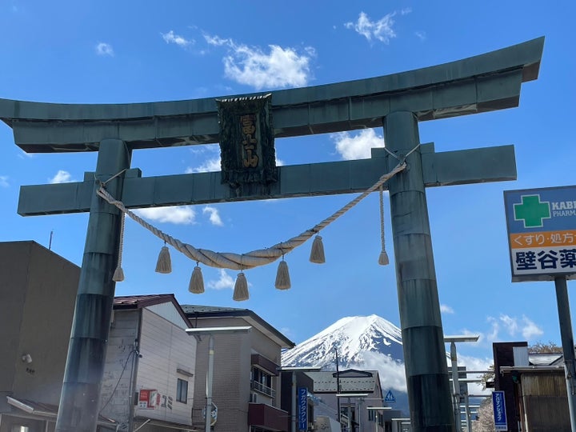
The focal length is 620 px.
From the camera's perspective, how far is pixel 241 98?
11.8 m

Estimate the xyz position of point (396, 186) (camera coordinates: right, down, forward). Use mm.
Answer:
(1891, -523, 10797)

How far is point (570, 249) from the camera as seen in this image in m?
11.4

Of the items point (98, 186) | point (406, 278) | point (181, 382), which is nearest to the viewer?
point (406, 278)

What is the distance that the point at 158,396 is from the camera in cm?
2562

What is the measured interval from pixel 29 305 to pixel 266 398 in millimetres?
23161

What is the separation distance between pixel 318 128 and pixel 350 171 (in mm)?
1230

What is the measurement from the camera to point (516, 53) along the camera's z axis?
10.6 m

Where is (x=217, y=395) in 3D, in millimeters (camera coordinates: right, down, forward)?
(-3918, 9940, 34250)

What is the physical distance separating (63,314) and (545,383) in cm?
1783

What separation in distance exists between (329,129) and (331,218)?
7.02 ft

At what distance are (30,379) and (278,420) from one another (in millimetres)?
23058

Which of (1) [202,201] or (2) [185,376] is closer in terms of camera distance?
(1) [202,201]

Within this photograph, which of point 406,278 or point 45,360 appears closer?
point 406,278

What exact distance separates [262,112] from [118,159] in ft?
10.0

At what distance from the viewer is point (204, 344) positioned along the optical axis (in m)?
36.1

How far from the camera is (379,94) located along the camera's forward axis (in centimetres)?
1135

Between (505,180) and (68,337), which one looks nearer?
(505,180)

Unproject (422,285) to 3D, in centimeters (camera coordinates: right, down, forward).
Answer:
(216, 112, 998)

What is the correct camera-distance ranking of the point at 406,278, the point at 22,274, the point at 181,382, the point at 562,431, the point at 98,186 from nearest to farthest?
1. the point at 406,278
2. the point at 98,186
3. the point at 22,274
4. the point at 562,431
5. the point at 181,382

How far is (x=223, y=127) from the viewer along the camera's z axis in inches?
469

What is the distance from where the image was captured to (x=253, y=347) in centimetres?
3797

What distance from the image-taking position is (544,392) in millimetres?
23578
